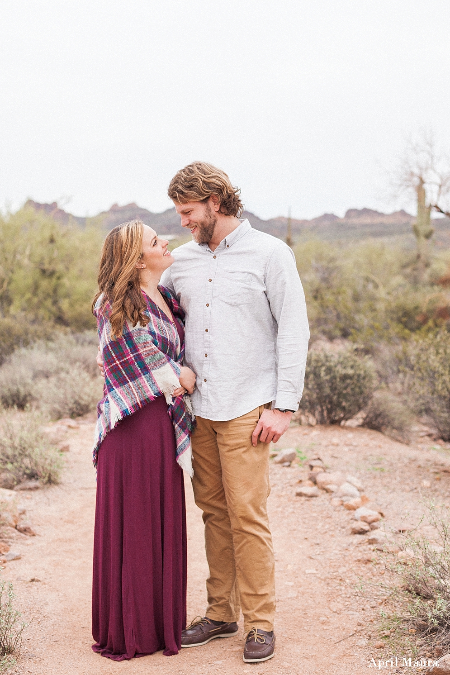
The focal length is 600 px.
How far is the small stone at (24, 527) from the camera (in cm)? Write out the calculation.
Edge pixels: (16, 525), (36, 534)
Real size ≈ 16.2 cm
Apparent size = √((36 - 16)² + (534 - 525)²) = 22 px
Distance = focal length × real size / apparent size = 600 × 16.2 / 22 = 441.8 cm
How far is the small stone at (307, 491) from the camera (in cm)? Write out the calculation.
Edge pixels: (295, 492), (319, 491)
Real size ≈ 20.8 cm
Apparent size = √((319 - 295)² + (492 - 491)²) = 24 px
Distance = focal length × real size / apparent size = 600 × 20.8 / 24 = 520.0 cm
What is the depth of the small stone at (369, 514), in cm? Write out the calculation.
Edge pixels: (354, 511), (380, 519)
Real size ≈ 19.6 cm
Apparent size = √((380 - 354)² + (519 - 511)²) = 27 px
Distance = focal length × real size / apparent size = 600 × 19.6 / 27 = 435.6 cm
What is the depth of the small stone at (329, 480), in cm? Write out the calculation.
Edge pixels: (315, 481), (345, 479)
Real size ≈ 26.3 cm
Apparent size = √((345 - 315)² + (481 - 479)²) = 30 px
Distance = focal length × real size / apparent size = 600 × 26.3 / 30 = 526.0 cm
